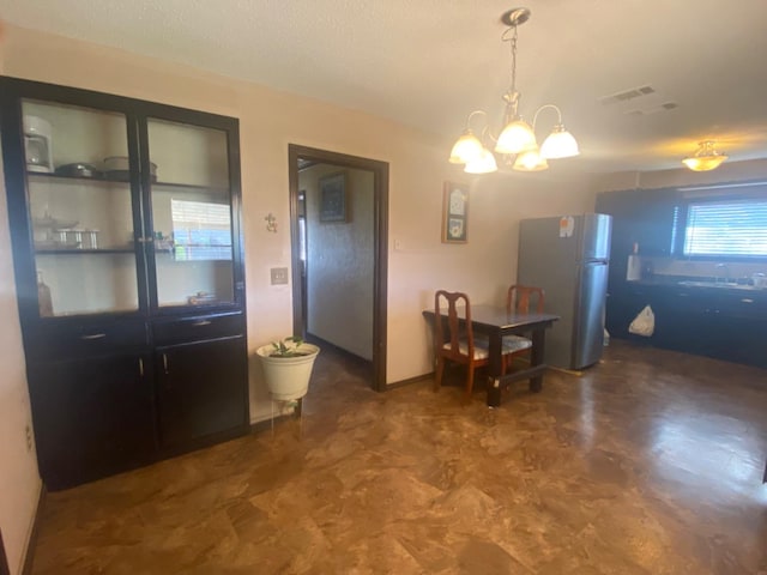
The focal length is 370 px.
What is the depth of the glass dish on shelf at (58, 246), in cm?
199.3
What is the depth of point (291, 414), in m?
2.810
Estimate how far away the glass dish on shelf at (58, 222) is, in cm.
202.1
